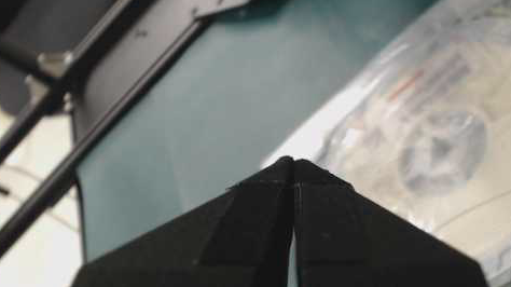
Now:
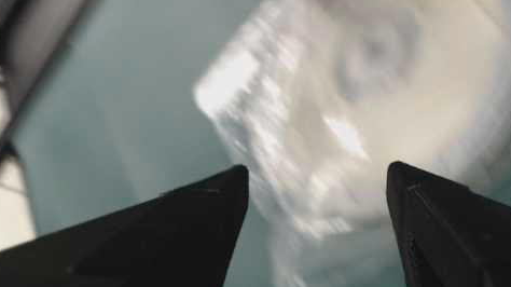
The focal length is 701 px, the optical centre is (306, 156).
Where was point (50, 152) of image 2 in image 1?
[112, 189]
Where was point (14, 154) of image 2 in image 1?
[77, 188]
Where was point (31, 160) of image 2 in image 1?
[91, 194]
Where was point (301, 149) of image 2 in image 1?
hidden
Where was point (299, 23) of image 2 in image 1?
[373, 111]
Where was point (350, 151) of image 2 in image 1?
hidden
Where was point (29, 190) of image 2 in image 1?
[86, 221]
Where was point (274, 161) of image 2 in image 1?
hidden
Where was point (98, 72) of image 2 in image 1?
[172, 123]
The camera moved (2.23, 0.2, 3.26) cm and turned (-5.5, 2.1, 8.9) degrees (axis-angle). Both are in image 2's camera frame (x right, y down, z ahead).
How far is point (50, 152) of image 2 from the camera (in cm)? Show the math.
In image 1: (112, 189)
Lens distortion: small
Corrected for the turn = (112, 189) rotated by (5.5, -2.1, -8.9) degrees = (87, 154)
Shift in x = 87 - 50 = 37 px
Pixels from centre = 87 - 306 = -219 px
Depth = (focal length * move right - pixels from centre * move ahead) / shift = (701 * 2.23 - (-219) * 3.26) / 37 = (1563.23 - (-713.94)) / 37 = 2277.17 / 37 = 61.5 cm
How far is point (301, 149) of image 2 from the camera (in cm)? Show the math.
In image 1: hidden, so can't triangulate
Depth ~ 38.9 cm
